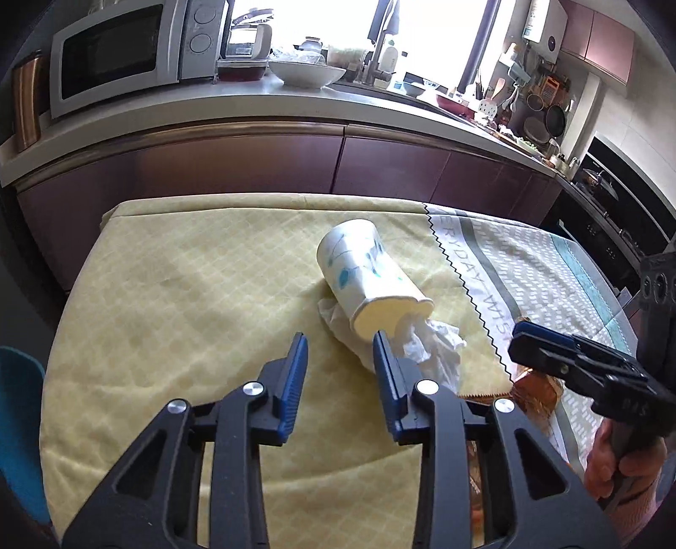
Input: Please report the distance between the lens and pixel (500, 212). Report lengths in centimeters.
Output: 99.2
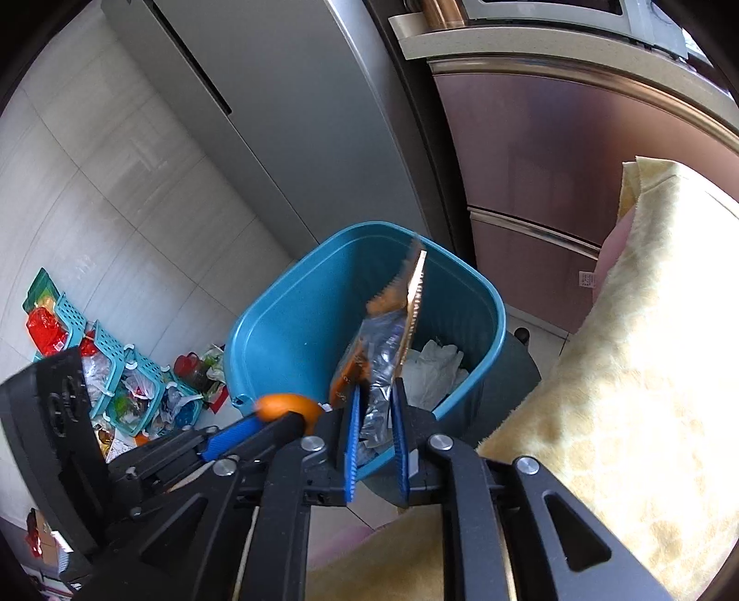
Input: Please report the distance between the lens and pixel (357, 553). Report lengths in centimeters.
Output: 9.2
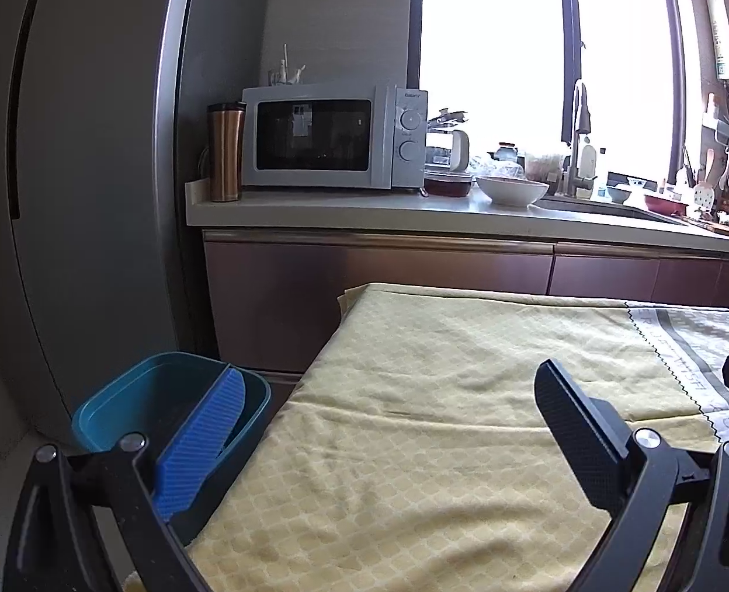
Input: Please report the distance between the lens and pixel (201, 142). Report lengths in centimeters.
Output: 66.9
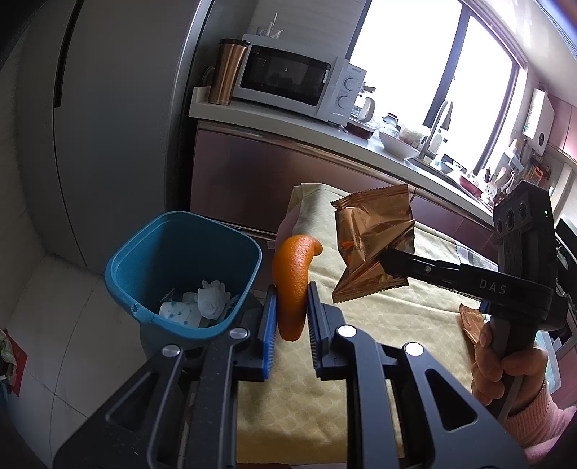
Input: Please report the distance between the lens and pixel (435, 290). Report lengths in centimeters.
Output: 29.5
